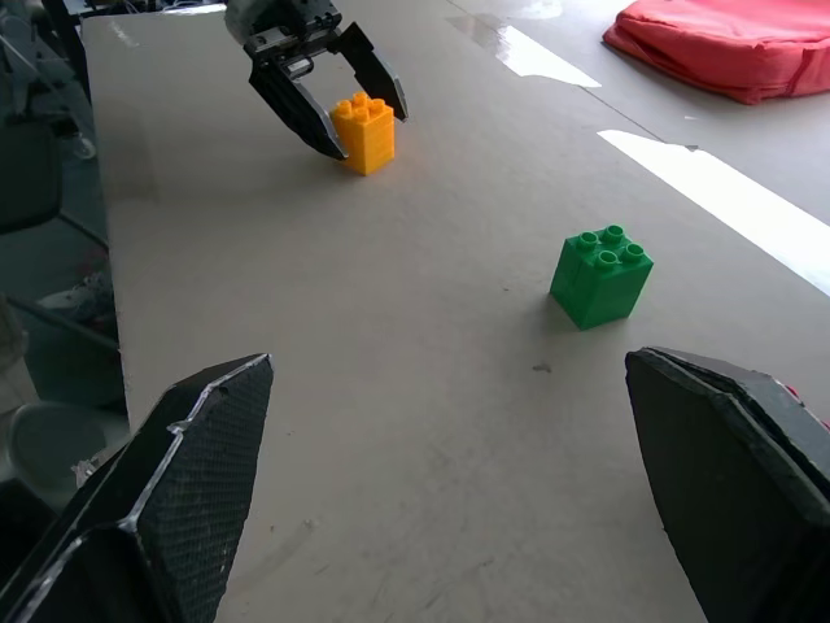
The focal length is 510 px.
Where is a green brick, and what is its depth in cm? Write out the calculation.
Pixel: (603, 269)
Edges: (561, 306), (637, 245)
Size in the image = sqrt((637 - 561)**2 + (306 - 245)**2) = 97 px
Physical size ~ 4.7 cm
Distance = focal length * physical size / size in the image = 510 * 4.7 / 97 = 24.7 cm
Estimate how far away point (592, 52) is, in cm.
50.1
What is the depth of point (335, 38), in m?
0.34
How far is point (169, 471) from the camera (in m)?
0.06
